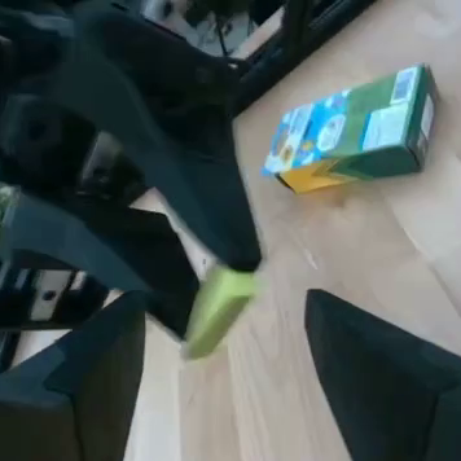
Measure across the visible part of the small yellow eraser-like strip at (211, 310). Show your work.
Real span ~ 1.1 cm
Edge pixels: (195, 300), (232, 324)
Span in the image = sqrt((232 - 195)**2 + (324 - 300)**2) = 44 px
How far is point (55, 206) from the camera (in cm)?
13.8
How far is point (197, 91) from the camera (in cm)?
13.7
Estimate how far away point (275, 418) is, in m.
0.241
